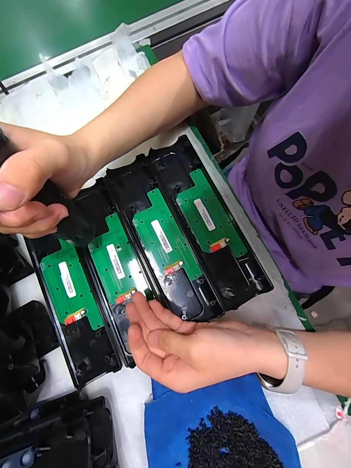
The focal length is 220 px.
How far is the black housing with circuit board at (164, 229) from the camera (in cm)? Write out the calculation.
Opposite edges: (119, 167), (200, 321)
Physical size: about 24.2 cm
Size in pixels = sqrt((200 - 119)^2 + (321 - 167)^2) = 174 px
Distance from the camera = focal length * physical size / size in pixels = 220 * 24.2 / 174 = 30.6 cm
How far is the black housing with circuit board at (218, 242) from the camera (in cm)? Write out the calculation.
Opposite edges: (169, 146), (249, 300)
Physical size: about 23.9 cm
Size in pixels = sqrt((249 - 169)^2 + (300 - 146)^2) = 174 px
Distance from the camera = focal length * physical size / size in pixels = 220 * 23.9 / 174 = 30.2 cm
